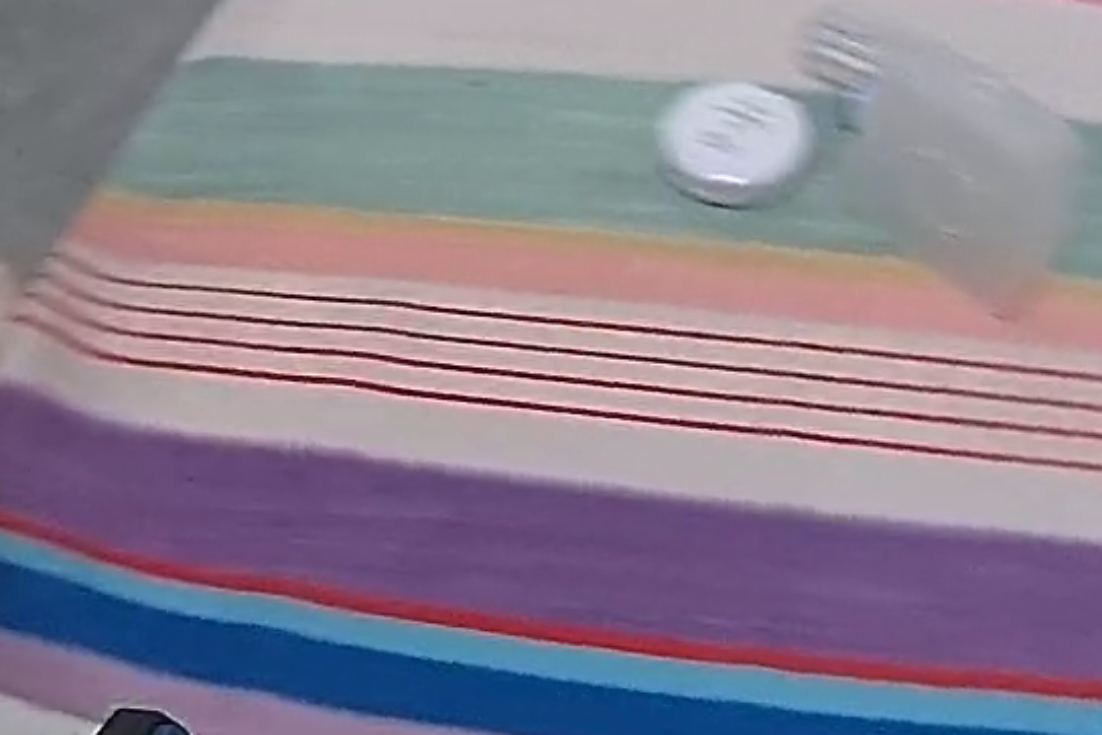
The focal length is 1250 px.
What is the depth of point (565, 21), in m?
0.542
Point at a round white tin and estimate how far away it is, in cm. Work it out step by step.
Position in the image: (733, 143)
Edges: (656, 145), (816, 145)
Span in pixels = 816 - 656 = 160 px
Actual span ≈ 6.2 cm
Depth = focal length * actual span / span in pixels = 1250 * 6.2 / 160 = 48.4 cm
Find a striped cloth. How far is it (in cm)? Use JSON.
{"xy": [784, 524], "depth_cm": 40.5}
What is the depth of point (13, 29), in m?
1.277
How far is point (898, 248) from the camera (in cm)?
46.6
